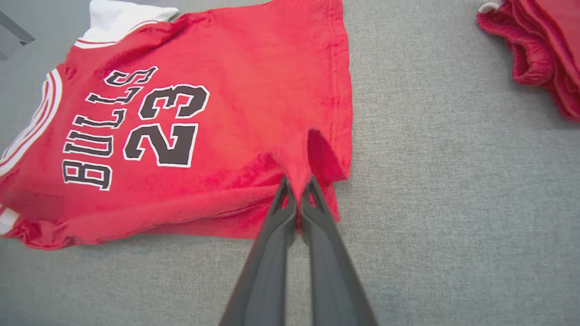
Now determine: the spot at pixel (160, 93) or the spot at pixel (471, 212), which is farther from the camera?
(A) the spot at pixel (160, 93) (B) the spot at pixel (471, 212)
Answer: (A)
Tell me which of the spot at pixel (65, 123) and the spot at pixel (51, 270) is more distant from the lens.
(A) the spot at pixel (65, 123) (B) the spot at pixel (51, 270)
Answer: (A)
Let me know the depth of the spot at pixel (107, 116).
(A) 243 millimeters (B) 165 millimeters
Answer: (A)
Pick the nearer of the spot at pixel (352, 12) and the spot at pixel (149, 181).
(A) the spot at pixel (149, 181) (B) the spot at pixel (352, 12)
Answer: (A)
